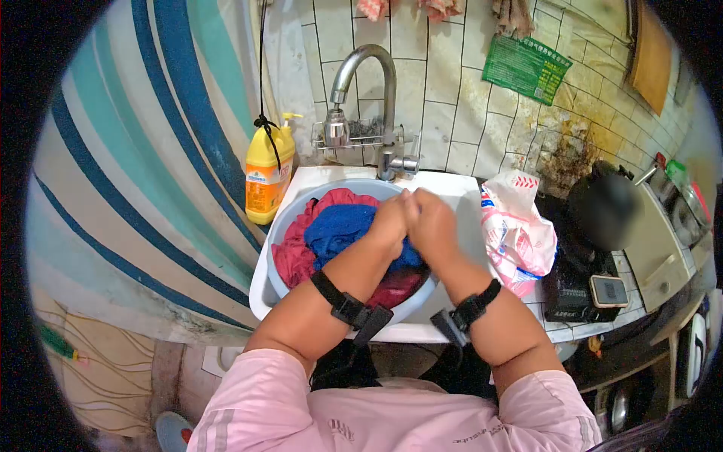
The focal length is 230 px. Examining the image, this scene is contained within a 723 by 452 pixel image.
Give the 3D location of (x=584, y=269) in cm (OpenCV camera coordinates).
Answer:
(49.4, 8.1, 39.1)

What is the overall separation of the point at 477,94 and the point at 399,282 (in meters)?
0.43

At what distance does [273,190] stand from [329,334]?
1.097 feet

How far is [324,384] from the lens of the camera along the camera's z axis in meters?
0.47

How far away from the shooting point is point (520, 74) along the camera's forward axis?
1.130 feet

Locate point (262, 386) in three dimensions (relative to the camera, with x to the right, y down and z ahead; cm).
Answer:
(-11.8, 15.2, 17.5)

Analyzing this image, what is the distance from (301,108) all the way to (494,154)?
1.650ft

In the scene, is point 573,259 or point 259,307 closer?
point 259,307

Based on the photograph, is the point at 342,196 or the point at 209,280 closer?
the point at 209,280

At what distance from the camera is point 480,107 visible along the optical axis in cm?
42.6

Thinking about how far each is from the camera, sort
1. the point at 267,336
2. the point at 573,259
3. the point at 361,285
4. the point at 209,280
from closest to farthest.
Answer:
the point at 267,336 < the point at 361,285 < the point at 209,280 < the point at 573,259

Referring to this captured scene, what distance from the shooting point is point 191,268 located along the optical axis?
0.31 metres

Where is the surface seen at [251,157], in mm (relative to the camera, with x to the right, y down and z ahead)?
(-258, -157, 395)

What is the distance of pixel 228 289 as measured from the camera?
1.285ft

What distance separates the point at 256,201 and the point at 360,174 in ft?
0.87

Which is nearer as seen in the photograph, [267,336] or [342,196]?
[267,336]

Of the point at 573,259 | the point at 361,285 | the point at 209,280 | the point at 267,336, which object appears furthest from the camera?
the point at 573,259

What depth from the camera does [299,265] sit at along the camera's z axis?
1.298ft

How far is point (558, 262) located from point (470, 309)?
12.57 inches

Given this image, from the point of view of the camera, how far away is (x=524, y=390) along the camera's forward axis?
203 mm

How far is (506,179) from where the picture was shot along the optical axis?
39.1cm

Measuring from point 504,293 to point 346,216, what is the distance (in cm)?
32.2

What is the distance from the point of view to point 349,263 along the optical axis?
0.31 meters
